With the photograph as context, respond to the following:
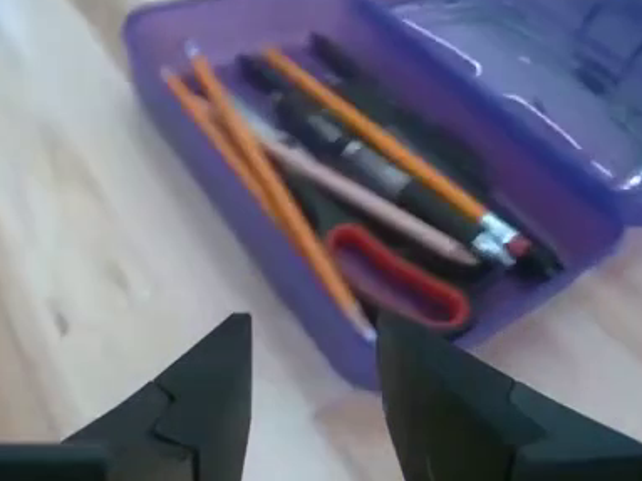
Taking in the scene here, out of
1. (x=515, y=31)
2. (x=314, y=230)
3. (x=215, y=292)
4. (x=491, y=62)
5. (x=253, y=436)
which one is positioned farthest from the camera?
(x=515, y=31)

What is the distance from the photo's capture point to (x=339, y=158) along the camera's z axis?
25.6 cm

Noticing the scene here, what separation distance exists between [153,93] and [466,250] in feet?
0.51

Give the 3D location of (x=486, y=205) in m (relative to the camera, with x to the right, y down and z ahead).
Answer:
(0.074, -0.016, 0.257)

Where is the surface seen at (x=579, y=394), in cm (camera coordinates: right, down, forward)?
(9.7, 5.9, 21.8)

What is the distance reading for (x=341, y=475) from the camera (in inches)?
7.13

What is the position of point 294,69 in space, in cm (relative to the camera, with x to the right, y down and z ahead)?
(-1.5, -9.1, 29.1)

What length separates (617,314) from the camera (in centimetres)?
24.6

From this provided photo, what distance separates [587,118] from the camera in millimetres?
325

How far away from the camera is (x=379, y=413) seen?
0.20m

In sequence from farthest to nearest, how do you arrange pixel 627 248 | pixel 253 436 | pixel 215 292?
1. pixel 627 248
2. pixel 215 292
3. pixel 253 436

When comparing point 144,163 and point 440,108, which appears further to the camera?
point 440,108

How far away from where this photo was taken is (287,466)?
179 millimetres

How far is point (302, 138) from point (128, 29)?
0.10 m

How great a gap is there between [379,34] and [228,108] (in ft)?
0.34

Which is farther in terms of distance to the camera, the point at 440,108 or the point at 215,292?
the point at 440,108

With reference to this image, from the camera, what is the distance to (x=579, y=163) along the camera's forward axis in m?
0.24

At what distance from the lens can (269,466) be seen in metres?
0.18

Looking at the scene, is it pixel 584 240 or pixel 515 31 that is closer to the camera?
pixel 584 240

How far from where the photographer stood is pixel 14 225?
0.21m

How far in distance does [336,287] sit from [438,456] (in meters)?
0.12

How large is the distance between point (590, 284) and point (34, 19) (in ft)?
1.08

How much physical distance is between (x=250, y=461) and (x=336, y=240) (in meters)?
0.09
